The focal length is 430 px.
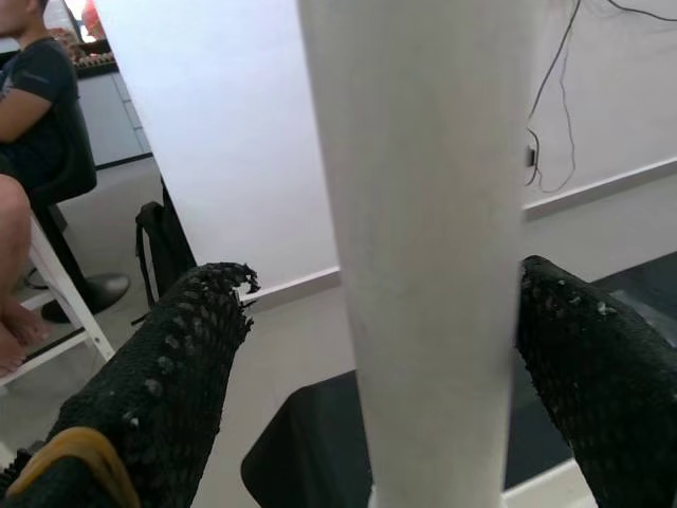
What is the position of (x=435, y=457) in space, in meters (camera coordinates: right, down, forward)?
(0.020, 0.043, 0.089)

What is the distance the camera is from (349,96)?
6.1 centimetres

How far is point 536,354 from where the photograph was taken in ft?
0.27

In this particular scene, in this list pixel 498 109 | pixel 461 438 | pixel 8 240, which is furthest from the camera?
pixel 8 240

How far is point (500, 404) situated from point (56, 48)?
1.47m

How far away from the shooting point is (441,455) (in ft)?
0.29

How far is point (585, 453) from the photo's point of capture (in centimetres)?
6.9

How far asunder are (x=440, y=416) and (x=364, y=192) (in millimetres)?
49

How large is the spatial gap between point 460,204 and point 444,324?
22 mm

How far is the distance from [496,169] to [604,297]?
0.107 ft

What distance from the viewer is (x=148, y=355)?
0.06 m

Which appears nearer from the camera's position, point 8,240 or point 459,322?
point 459,322

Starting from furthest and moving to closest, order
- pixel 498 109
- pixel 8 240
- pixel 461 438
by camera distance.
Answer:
pixel 8 240 > pixel 461 438 > pixel 498 109

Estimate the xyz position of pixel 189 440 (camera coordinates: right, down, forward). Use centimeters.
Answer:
(-2.4, 3.0, 6.6)

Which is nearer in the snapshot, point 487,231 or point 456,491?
point 487,231

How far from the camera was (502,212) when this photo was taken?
68 millimetres

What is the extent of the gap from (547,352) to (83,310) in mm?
1309

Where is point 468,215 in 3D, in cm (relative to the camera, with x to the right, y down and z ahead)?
(2.0, -0.6, 6.5)

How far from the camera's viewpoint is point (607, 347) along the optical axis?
0.219 feet

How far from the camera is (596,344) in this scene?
0.07 metres

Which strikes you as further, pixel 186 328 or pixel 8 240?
pixel 8 240

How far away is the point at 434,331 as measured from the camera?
0.07 metres

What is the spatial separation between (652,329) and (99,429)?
0.276 ft
